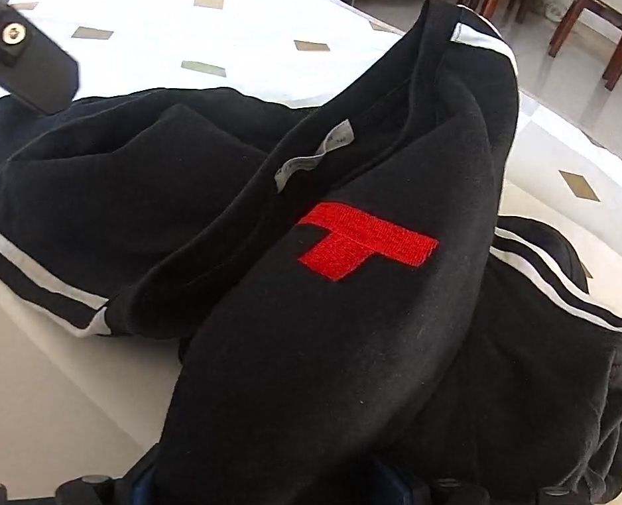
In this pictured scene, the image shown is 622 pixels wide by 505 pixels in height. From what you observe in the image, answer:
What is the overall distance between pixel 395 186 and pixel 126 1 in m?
0.588

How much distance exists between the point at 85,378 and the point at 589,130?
182.0 centimetres

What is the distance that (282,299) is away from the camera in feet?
0.391

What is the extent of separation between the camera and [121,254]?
7.50 inches

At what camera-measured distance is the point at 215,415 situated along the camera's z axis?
104 mm

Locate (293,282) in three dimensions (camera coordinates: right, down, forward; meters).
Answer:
(-0.004, 0.008, 0.125)

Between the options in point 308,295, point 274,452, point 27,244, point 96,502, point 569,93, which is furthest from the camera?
point 569,93

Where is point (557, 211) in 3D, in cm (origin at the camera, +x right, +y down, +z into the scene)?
(21.6, -4.3, 39.8)

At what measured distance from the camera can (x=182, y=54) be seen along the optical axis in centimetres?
46.1

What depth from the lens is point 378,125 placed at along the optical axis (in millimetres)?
187

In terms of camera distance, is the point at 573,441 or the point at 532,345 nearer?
the point at 573,441

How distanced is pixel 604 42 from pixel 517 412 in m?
4.075

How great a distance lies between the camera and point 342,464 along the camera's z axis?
0.346 ft

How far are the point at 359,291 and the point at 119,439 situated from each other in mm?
101

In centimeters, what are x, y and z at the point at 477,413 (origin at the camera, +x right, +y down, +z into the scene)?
(5.5, 5.0, 14.7)

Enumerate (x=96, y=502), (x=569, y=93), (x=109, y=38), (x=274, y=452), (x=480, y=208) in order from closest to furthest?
1. (x=96, y=502)
2. (x=274, y=452)
3. (x=480, y=208)
4. (x=109, y=38)
5. (x=569, y=93)

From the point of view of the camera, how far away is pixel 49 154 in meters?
0.205

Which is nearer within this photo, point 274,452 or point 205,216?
point 274,452

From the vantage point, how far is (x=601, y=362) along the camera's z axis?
0.156m

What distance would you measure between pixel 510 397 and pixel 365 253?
0.235ft

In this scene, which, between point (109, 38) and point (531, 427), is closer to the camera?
point (531, 427)

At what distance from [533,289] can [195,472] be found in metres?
0.151

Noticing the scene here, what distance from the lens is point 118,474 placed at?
0.478 feet
